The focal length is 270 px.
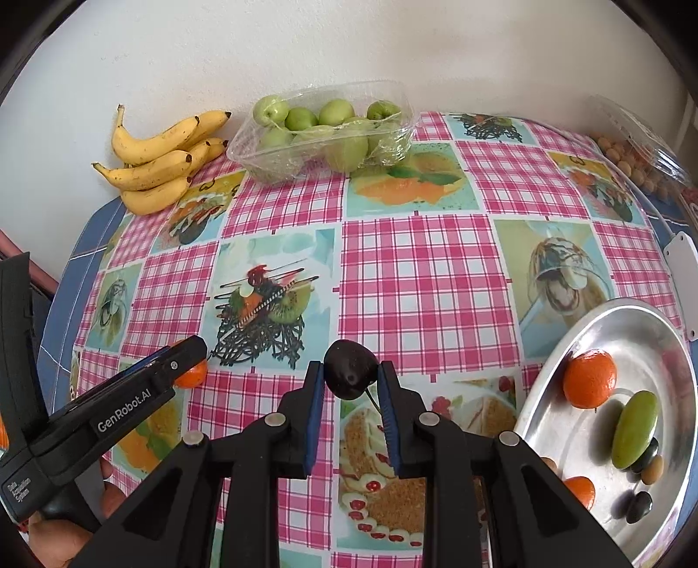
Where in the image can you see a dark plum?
(349, 375)

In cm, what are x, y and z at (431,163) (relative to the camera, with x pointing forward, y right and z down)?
(23.6, 8.4, -13.8)

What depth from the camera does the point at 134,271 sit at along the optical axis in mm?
261

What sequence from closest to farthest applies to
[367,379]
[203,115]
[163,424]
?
1. [367,379]
2. [163,424]
3. [203,115]

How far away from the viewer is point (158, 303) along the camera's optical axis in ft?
0.75

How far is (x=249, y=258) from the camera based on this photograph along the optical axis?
22.3 cm

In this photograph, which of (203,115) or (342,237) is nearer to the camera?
(342,237)

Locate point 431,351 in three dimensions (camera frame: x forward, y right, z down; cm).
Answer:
(16.4, 5.3, 3.2)

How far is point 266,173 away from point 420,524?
1.022 feet

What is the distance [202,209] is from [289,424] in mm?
294

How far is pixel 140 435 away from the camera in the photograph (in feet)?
0.56

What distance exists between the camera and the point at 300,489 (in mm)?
140

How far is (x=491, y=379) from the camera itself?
0.15 m

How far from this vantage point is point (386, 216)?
0.21 m

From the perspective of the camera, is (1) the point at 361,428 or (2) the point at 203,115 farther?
(2) the point at 203,115

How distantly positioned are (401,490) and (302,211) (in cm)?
23.2

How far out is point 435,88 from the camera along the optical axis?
0.25m

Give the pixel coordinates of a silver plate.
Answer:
(655, 323)

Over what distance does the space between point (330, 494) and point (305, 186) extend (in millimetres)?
266
